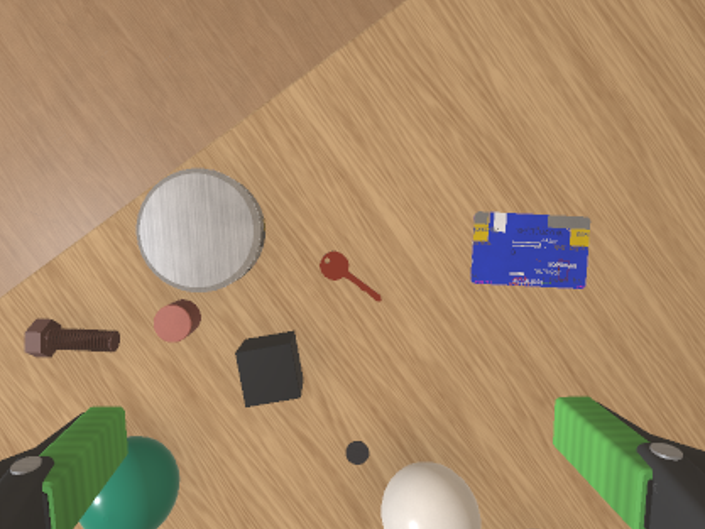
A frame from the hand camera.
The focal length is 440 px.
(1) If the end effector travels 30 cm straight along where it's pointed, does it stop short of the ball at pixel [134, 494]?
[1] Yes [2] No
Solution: [2] No
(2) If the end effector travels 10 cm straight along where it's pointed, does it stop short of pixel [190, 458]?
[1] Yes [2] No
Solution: [1] Yes
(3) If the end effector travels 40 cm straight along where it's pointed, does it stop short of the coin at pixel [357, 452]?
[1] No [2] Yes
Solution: [1] No
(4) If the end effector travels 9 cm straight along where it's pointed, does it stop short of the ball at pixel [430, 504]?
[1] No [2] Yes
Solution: [2] Yes
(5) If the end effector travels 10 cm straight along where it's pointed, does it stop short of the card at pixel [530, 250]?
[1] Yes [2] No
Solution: [1] Yes
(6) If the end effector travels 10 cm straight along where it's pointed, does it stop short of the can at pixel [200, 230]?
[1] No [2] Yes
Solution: [2] Yes
